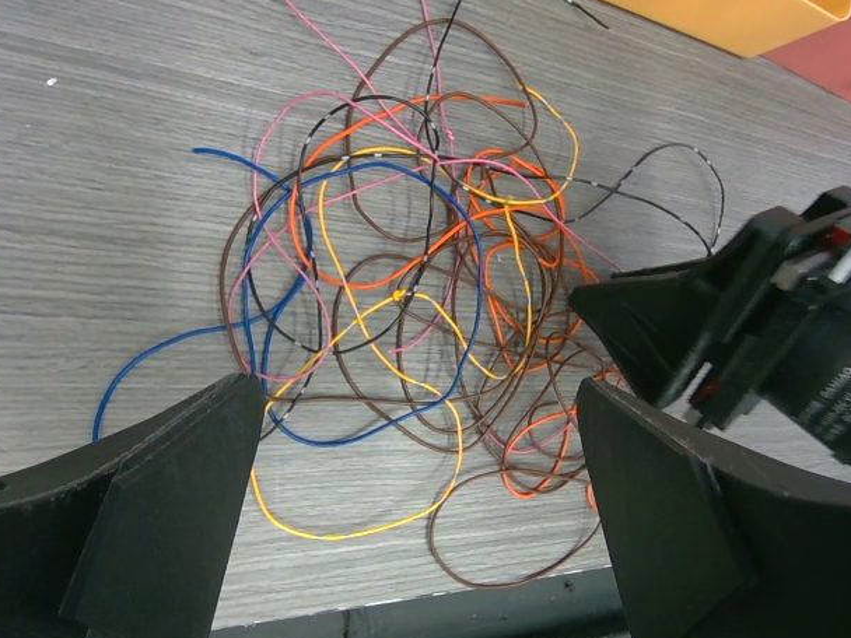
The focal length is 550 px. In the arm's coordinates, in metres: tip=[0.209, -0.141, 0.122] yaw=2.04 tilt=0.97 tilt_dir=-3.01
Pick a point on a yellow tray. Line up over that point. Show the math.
Yellow tray: at (748, 21)
Spot straight below the gripper: (317, 371)
Gap right in the image ≈ 0.244 m
Gap up in the image ≈ 0.199 m
Image right, in the arm's axes = (cos(yaw), sin(yaw)) = (cos(2.04), sin(2.04)) = (-0.452, 0.892)
Image up, in the arm's axes = (-sin(yaw), cos(yaw)) = (-0.892, -0.452)
Move = gap right × image right + gap up × image up = 0.244 × (-0.452, 0.892) + 0.199 × (-0.892, -0.452) = (-0.288, 0.128) m
Goal = tip + move = (0.209, -0.141) + (-0.288, 0.128) = (-0.079, -0.013) m
Distance to move = √((-0.288)² + 0.128²) = 0.315 m
Already lined up (within 0.02 m)? 0.315 ≥ 0.02, so no
